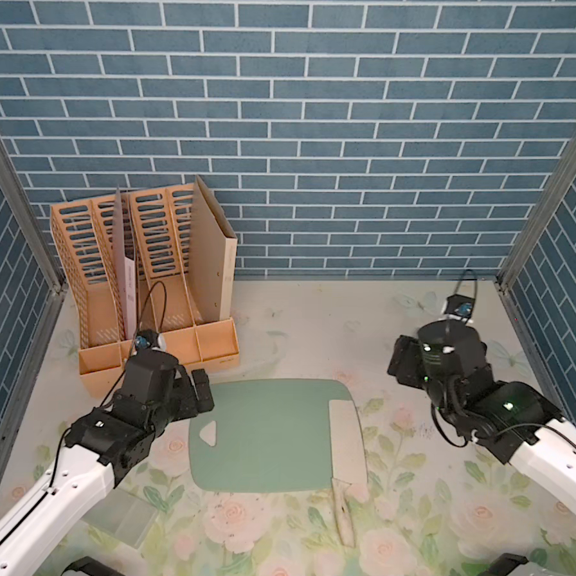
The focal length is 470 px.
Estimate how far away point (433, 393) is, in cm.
61.0
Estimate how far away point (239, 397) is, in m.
1.017
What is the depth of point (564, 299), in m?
1.049
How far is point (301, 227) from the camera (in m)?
1.145
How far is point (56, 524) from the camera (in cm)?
47.7
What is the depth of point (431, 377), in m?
0.589
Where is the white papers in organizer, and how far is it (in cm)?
(126, 268), 86.1 cm
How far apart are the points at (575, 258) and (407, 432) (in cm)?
52.1
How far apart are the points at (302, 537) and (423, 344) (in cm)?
45.6
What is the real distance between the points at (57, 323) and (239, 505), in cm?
62.5
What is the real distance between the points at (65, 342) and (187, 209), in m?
0.419
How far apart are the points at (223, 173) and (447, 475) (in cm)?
77.0
